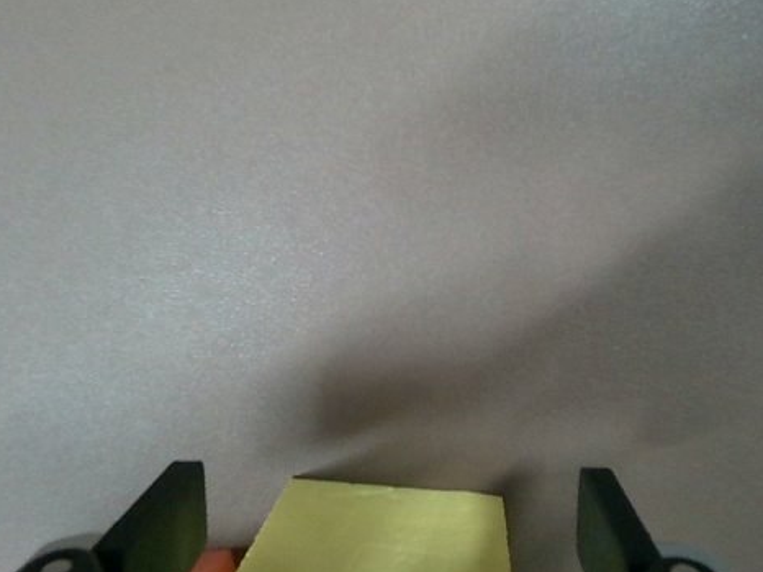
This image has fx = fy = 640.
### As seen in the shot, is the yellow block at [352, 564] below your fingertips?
yes

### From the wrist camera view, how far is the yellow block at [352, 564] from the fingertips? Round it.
2 centimetres

